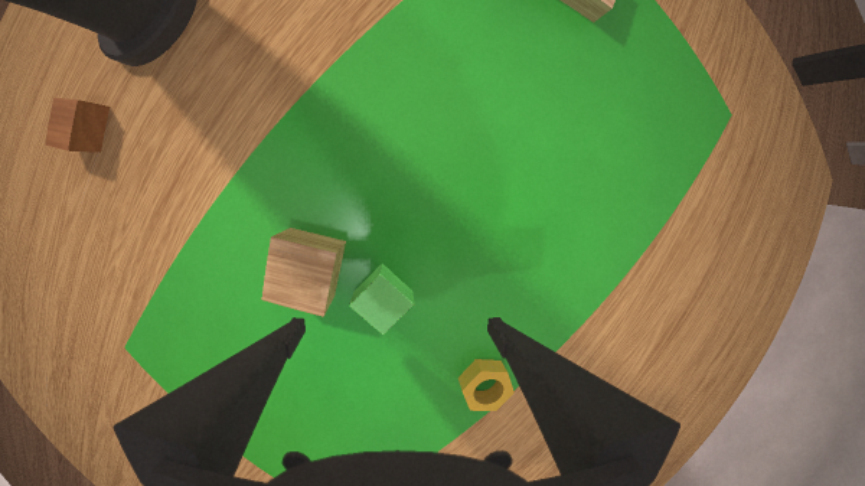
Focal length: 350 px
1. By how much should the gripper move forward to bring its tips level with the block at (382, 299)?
approximately 3.9 cm
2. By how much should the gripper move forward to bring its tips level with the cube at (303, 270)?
approximately 2.9 cm
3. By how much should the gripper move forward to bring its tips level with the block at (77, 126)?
approximately 3.6 cm
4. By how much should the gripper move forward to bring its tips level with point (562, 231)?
approximately 6.5 cm
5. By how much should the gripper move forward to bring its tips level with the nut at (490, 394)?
approximately 5.6 cm
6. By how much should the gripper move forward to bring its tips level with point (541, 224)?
approximately 6.5 cm
